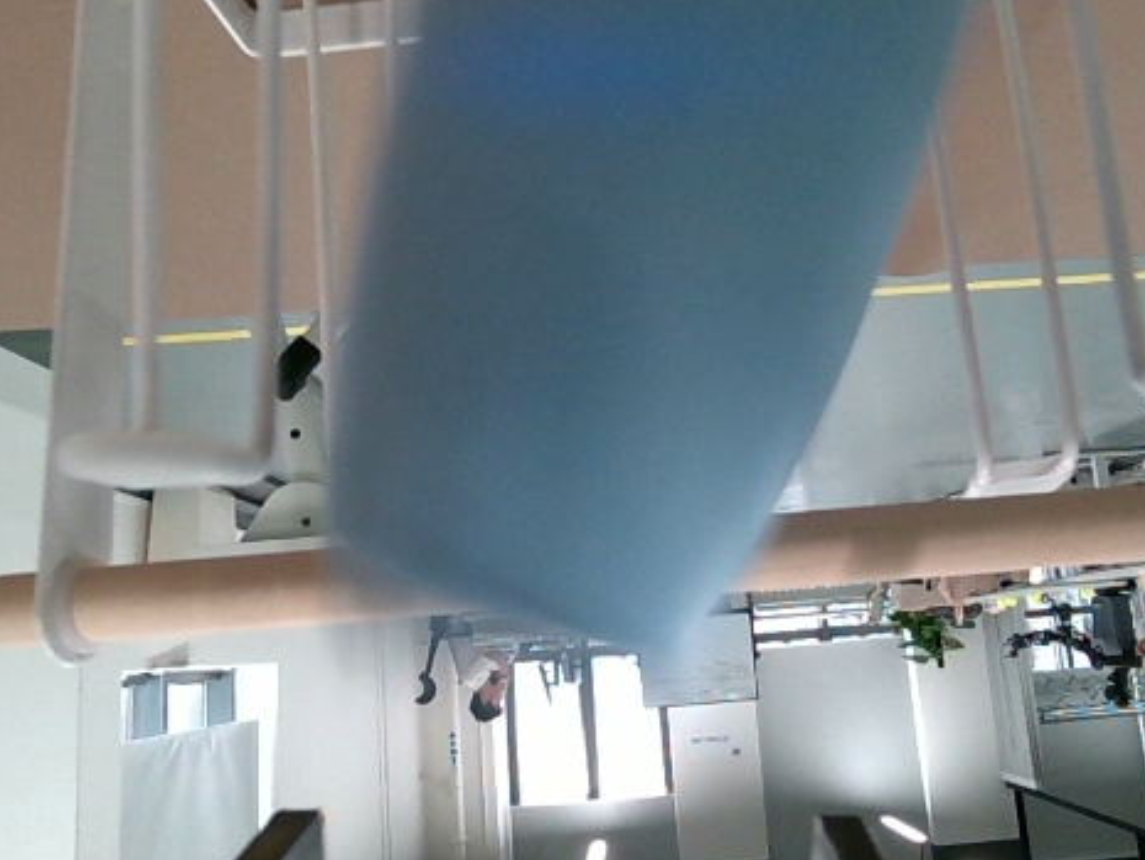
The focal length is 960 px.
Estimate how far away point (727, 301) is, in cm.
13.3
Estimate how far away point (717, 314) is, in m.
0.13
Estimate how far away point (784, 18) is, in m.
0.12
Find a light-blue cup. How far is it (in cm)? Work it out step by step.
Location: (670, 82)
Endpoints: (388, 147), (867, 290)
Apparent size = sqrt((867 - 388)**2 + (290 - 147)**2) = 500 px
Real size ~ 6.9 cm
Distance = focal length * real size / apparent size = 960 * 6.9 / 500 = 13.2 cm
